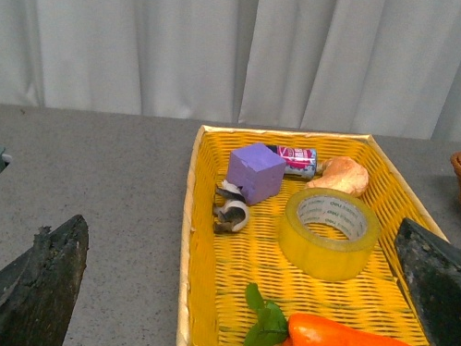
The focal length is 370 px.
**Question:** teleop here, will the tape fit between the pads at 20 cm open?
**Answer:** yes

**Question:** How far from the camera would you say the yellow basket is? Measure in centimeters.
**Answer:** 42.9

